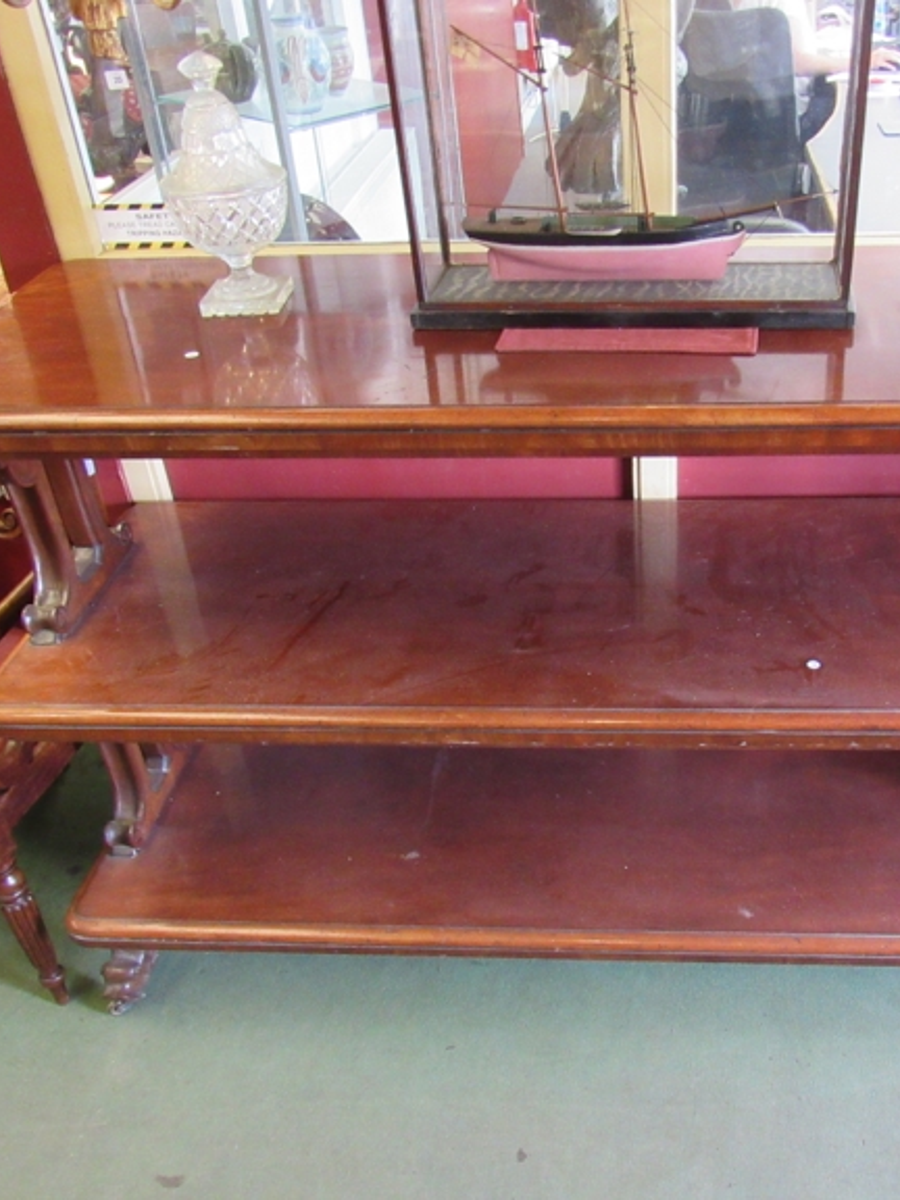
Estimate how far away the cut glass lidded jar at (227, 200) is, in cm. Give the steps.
Opposite edges: (212, 54), (223, 317)
Real size ≈ 32.9 cm
Size in pixels = √((223 - 212)² + (317 - 54)²) = 263 px
Focal length ≈ 1060 px
Distance from the camera = focal length · real size / size in pixels = 1060 · 32.9 / 263 = 132.6 cm
